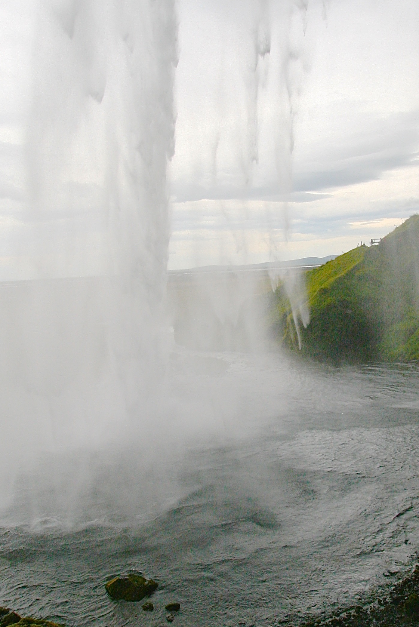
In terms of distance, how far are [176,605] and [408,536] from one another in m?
7.85

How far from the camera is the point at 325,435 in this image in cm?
2820

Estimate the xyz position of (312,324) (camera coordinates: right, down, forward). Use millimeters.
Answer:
(10639, 1115, 52091)

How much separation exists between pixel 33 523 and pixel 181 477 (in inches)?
257

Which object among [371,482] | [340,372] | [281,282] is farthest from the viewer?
[281,282]

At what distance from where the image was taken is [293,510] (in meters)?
19.7

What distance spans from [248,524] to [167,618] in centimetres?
558

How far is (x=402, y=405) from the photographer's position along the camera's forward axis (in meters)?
31.8

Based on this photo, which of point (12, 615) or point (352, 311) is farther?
point (352, 311)

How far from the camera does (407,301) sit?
49.8 meters

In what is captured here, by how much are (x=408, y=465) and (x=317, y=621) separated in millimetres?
11424

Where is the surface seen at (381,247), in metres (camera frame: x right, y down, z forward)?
(19.27, -7.39, 56.15)

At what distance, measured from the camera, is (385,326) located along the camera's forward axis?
4887 cm

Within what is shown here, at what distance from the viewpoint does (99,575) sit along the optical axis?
645 inches

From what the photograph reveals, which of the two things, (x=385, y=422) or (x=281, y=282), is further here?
(x=281, y=282)

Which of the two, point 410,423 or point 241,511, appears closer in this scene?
point 241,511

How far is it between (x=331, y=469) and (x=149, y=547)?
9512 mm

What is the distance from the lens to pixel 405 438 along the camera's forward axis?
25.9 meters

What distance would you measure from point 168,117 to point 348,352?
92.9 feet

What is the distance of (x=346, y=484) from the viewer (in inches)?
853

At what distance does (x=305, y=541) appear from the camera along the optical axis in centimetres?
1730

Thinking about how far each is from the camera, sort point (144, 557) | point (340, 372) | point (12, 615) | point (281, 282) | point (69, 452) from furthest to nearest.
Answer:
1. point (281, 282)
2. point (340, 372)
3. point (69, 452)
4. point (144, 557)
5. point (12, 615)

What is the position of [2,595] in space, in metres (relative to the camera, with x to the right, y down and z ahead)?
(-6.08, 8.37, 15.74)
